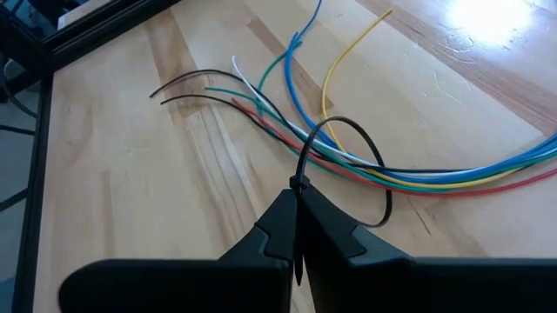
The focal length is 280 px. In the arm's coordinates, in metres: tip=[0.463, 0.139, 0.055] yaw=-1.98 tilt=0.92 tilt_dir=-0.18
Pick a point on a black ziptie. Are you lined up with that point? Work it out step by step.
Black ziptie: pixel (343, 152)
Spot straight below the gripper: (332, 251)
Offset right in the image ≈ 0.015 m
Offset up in the image ≈ 0.070 m
Image right, in the arm's axes = (cos(yaw), sin(yaw)) = (cos(-1.98), sin(-1.98)) = (-0.398, -0.917)
Image up, in the arm's axes = (-sin(yaw), cos(yaw)) = (0.917, -0.398)
Move = offset right * image right + offset up * image up = 0.015 * (-0.398, -0.917) + 0.070 * (0.917, -0.398) = (0.058, -0.042) m
Target = tip + move = (0.463, 0.139) + (0.058, -0.042) = (0.521, 0.097) m
Distance to move = sqrt(0.058^2 + (-0.042)^2) = 0.072 m
Lined up (within 0.02 m)? 0.072 >= 0.02, so no
